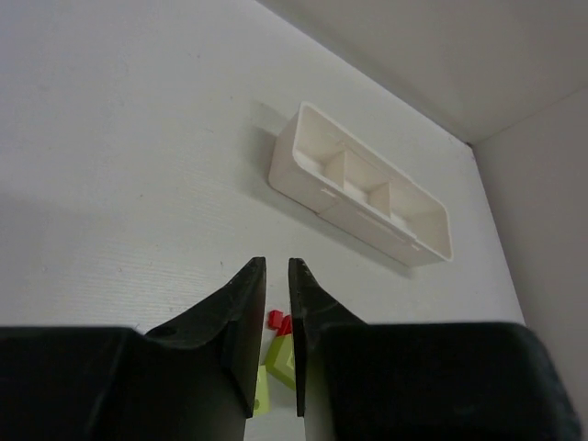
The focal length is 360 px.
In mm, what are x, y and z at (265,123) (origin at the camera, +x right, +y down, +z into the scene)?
(-37, -126, 442)

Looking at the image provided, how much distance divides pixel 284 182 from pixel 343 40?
37.9 cm

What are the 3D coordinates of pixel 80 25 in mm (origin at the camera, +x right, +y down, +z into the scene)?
(-202, -187, 332)

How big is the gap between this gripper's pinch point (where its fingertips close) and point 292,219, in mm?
264

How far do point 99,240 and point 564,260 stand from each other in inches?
32.62

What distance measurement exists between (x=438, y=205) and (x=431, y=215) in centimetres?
2.0

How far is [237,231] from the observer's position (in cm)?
35.9

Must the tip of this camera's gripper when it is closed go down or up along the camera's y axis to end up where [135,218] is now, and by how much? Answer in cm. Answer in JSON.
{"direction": "up", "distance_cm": 2.2}

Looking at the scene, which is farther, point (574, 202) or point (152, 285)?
point (574, 202)

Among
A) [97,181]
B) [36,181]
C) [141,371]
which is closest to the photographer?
[141,371]

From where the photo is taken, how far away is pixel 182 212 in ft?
1.077

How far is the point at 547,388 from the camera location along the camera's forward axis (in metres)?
0.030

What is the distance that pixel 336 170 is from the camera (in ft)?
1.471

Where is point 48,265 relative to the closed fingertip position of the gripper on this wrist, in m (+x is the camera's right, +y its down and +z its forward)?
(-0.167, 0.012, 0.099)

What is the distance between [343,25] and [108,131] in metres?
0.459

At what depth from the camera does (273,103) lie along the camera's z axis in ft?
1.527

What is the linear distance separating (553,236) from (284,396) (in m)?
0.705

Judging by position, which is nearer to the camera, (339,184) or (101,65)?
(101,65)

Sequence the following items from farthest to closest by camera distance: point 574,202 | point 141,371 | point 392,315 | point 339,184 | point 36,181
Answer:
point 574,202 > point 392,315 > point 339,184 > point 36,181 > point 141,371

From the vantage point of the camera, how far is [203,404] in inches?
2.26

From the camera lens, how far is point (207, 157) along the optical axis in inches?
14.48

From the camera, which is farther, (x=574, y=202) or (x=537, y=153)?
(x=537, y=153)

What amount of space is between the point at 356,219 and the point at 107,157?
10.56 inches

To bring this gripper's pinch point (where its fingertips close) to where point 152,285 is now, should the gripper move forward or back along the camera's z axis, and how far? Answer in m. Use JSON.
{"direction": "forward", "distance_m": 0.138}

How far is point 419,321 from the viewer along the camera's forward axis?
494mm

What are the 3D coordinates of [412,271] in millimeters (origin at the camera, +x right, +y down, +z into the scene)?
(172, 67, 528)

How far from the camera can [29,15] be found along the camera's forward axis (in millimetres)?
306
